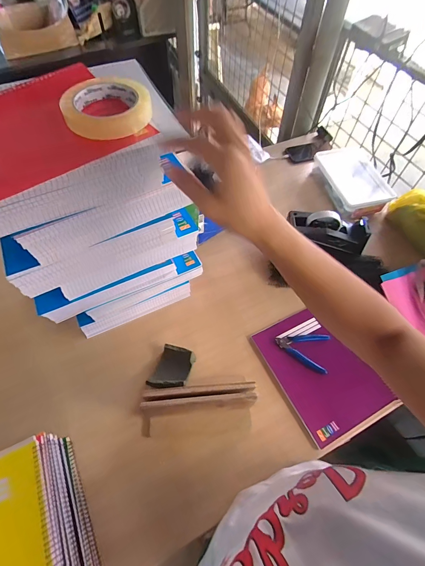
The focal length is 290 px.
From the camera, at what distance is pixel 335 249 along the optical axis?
0.76 meters

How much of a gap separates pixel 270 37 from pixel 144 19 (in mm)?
1092

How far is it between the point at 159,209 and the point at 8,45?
77.87 inches

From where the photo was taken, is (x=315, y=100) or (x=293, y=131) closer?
(x=315, y=100)

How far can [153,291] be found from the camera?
63.3cm

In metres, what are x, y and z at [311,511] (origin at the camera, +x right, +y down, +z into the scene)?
(0.079, 0.183, 0.236)

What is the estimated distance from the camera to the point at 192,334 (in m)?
0.69

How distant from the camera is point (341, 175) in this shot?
960 millimetres

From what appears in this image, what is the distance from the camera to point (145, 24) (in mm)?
1775

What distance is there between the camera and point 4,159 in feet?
1.08

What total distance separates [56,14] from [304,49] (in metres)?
1.51

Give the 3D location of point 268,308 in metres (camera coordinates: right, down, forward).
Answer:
(0.130, 0.060, 0.690)

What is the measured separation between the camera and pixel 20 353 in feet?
2.16

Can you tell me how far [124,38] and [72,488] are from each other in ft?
7.65

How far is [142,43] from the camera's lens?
6.162 ft

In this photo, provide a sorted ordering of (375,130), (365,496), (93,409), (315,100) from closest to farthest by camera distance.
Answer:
(365,496)
(93,409)
(375,130)
(315,100)

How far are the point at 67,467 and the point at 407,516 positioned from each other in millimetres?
492

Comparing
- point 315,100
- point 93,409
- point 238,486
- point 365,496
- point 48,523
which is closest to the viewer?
point 365,496

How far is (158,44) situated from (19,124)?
210.0 centimetres

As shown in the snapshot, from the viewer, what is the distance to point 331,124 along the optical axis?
105.9 centimetres

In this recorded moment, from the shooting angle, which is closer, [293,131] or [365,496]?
[365,496]

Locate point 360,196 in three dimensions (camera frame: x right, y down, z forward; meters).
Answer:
(0.471, -0.275, 0.941)

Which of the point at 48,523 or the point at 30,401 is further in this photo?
the point at 30,401
